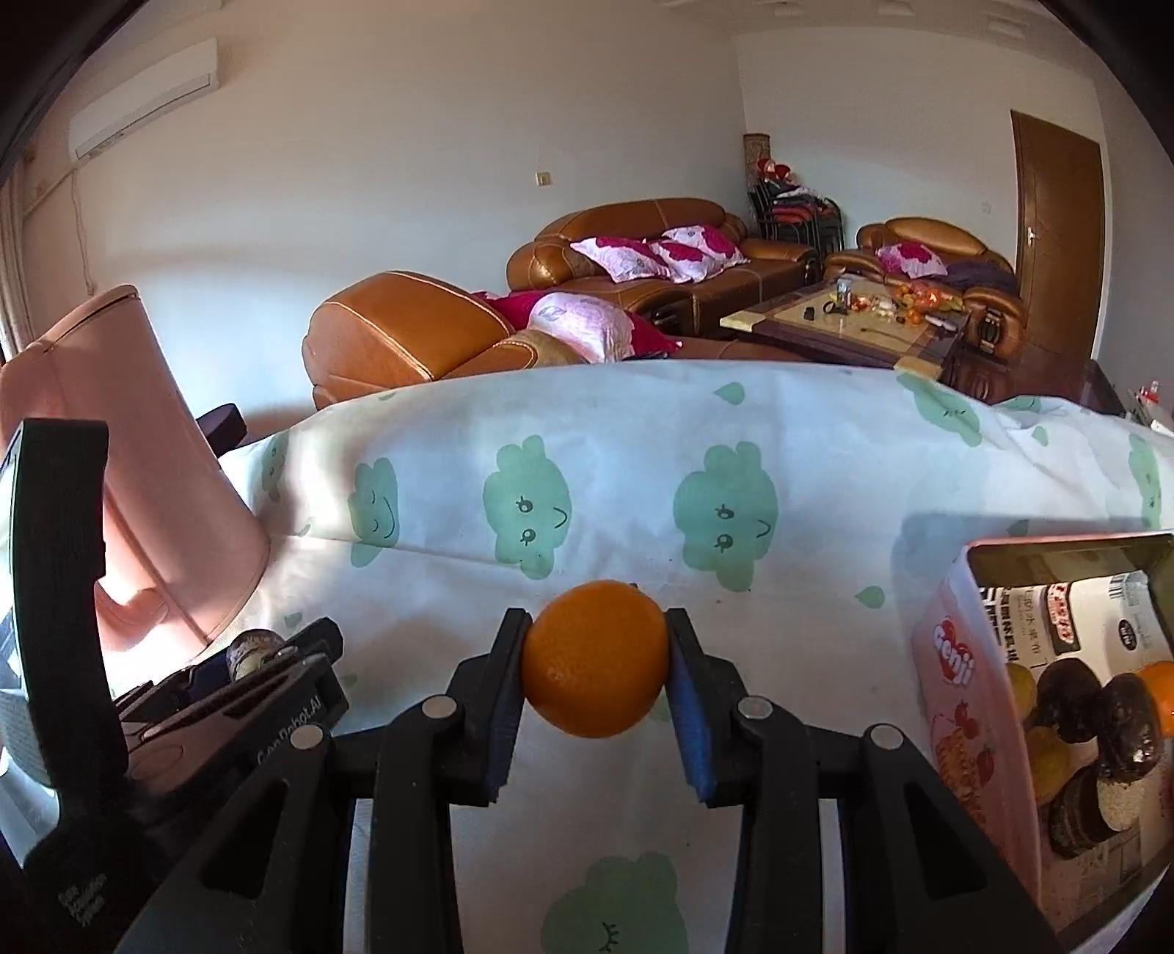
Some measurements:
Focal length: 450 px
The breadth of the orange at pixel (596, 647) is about 34 mm.
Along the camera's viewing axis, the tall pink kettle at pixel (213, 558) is 197 mm out.
